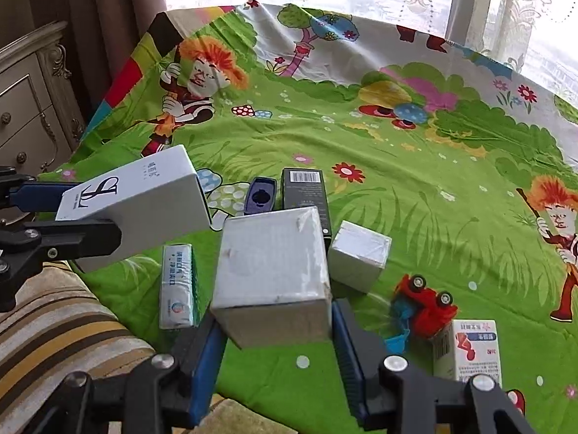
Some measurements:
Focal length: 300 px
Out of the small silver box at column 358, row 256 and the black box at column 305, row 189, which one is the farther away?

black box

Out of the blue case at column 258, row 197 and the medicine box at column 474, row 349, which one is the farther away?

blue case

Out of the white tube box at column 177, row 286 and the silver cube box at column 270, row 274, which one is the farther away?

white tube box

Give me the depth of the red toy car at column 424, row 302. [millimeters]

206

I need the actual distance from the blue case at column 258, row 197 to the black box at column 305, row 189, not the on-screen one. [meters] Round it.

0.05

